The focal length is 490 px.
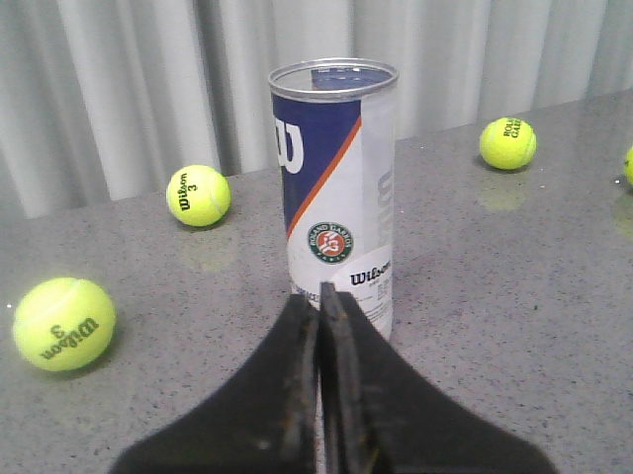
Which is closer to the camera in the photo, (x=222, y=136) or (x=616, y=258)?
(x=616, y=258)

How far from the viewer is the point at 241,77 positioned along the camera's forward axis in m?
0.607

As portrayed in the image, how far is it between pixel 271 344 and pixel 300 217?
0.675 feet

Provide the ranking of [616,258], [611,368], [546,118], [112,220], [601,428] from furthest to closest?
[546,118], [112,220], [616,258], [611,368], [601,428]

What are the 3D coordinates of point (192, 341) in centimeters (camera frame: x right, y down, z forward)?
(-9.8, 9.8, 38.5)

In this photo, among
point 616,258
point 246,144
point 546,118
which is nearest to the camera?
point 616,258

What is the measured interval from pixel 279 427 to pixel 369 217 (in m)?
0.233

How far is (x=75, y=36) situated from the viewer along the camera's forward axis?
520 mm

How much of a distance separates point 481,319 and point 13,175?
52.0 cm

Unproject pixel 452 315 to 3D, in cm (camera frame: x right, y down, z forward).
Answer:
(11.1, 8.0, 40.0)

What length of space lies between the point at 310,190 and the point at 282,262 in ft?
0.686

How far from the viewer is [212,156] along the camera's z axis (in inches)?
25.08

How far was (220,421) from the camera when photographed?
6.1 centimetres

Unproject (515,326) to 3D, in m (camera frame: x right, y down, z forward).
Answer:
(0.156, 0.086, 0.386)

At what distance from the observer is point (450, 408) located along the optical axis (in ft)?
0.221

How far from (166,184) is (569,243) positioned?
48.9 centimetres

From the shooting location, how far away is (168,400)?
1.101 feet

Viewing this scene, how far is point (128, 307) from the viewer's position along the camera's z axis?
1.396 ft

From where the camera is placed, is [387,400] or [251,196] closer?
[387,400]

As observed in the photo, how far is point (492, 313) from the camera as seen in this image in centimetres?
40.0

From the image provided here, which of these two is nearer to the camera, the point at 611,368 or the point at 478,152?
the point at 611,368

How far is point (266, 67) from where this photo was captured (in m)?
0.629

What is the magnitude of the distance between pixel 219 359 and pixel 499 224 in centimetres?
32.6
